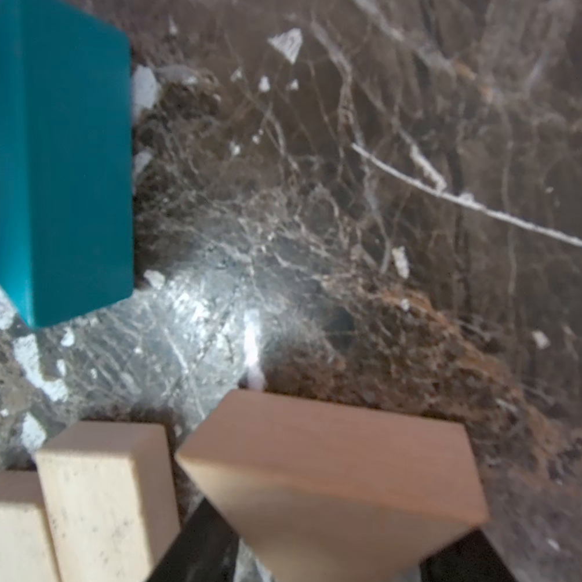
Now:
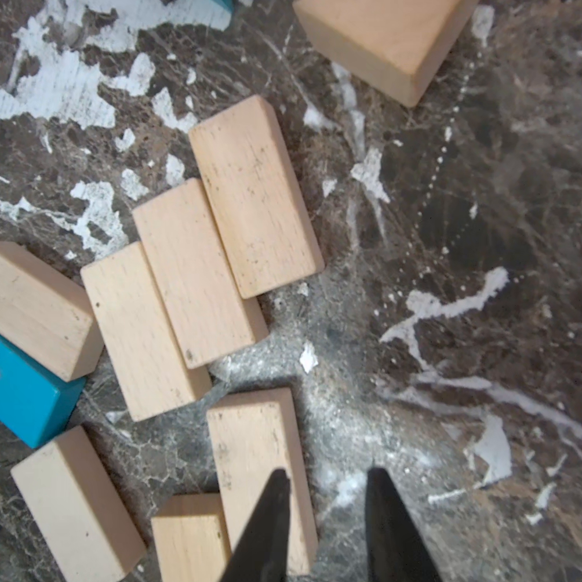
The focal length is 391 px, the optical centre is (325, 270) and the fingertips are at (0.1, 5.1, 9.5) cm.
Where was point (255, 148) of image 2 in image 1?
[117, 517]
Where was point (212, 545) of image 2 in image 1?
out of view
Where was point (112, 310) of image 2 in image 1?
out of view
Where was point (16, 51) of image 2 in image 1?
out of view
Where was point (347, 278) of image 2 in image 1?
out of view
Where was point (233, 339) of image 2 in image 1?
out of view
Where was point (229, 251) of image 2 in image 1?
out of view
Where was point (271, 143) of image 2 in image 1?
[137, 519]
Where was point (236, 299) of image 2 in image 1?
out of view
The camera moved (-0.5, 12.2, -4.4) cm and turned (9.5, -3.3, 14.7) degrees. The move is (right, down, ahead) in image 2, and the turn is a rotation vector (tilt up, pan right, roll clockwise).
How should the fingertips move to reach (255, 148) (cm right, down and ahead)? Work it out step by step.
Match in image 1: (117, 517)
Lens distortion: small
Without the rotation = (117, 517) rotated by (-9.5, 3.3, -14.7) degrees = (203, 661)
Shift in y = 661 - 148 = 513 px
Pixels from centre = 661 - 270 = 391 px
Depth = (focal length * move down - pixels from centre * move ahead) / shift = (391 * 12.2 - 391 * (-4.4)) / 513 = (4770.2 - (-1720.4)) / 513 = 6490.6 / 513 = 12.7 cm
Right of the camera ≈ -2.3 cm
Down from the camera ≈ -3.7 cm
From the fingertips = (right, down, depth) - fingertips = (-2.3, -3.7, 12.7) - (0.1, 5.1, 9.5) = (-2.4, -8.8, 3.2) cm
Between the fingers? no
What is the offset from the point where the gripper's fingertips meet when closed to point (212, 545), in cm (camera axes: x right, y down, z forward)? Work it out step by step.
Match in image 1: out of view, so can't triangulate
Depth by eye ≈ 14.7 cm
Right of the camera ≈ -4.3 cm
Down from the camera ≈ 9.7 cm
From the fingertips = (right, down, depth) - fingertips = (-4.3, 9.7, 14.7) - (0.1, 5.1, 9.5) = (-4.4, 4.6, 5.2) cm
Between the fingers? no
